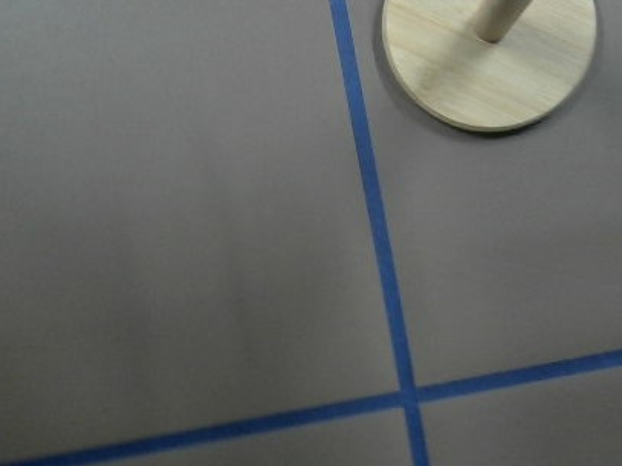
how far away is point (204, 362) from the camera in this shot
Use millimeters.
430
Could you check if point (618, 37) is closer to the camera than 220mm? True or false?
false
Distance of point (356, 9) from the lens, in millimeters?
427
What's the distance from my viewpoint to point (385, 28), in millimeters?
416
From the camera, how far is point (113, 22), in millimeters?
433
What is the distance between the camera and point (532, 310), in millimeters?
422
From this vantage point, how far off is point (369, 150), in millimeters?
426
